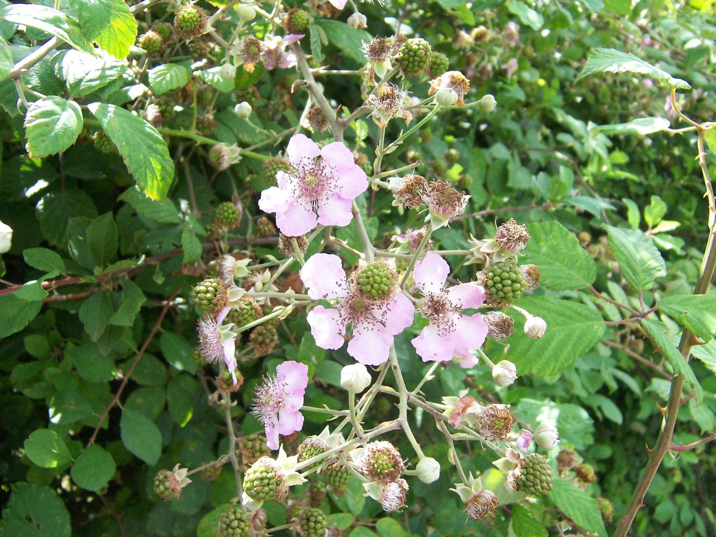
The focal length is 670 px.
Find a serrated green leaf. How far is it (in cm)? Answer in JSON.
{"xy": [627, 66], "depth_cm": 20.4}
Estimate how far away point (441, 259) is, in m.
0.17
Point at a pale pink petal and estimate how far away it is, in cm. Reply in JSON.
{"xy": [323, 276], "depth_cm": 16.9}
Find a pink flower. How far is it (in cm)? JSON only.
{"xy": [352, 312], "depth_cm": 17.2}
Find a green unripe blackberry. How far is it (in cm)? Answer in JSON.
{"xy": [265, 481], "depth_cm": 16.0}
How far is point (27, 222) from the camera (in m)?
0.24
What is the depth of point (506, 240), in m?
0.17
